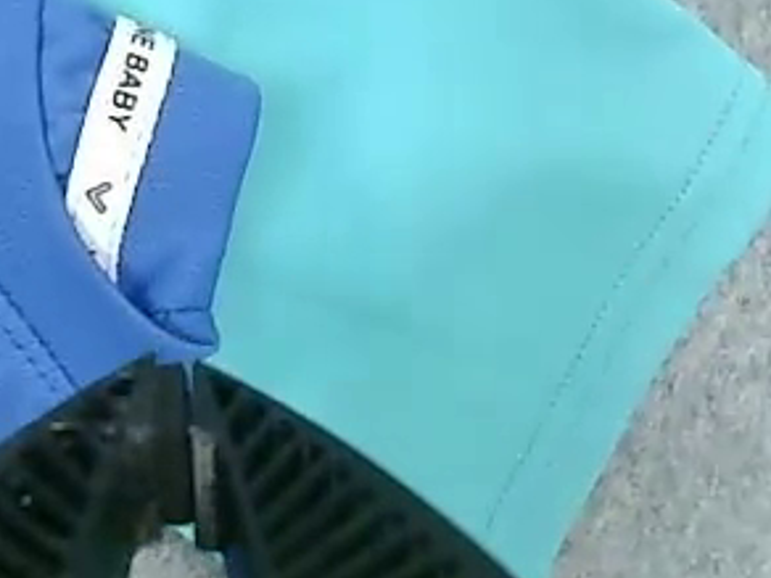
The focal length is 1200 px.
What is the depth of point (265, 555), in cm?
10.6
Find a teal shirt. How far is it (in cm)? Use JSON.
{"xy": [418, 149], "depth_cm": 23.7}
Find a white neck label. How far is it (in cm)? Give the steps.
Location: (114, 135)
Edge pixels: (88, 246), (146, 29)
Apparent span = √((146 − 88)² + (246 − 29)²) = 225 px
Physical span ≈ 3.7 cm
Distance = focal length × physical span ÷ apparent span = 1200 × 3.7 ÷ 225 = 19.7 cm
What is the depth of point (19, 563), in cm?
10.1
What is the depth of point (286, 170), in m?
0.23
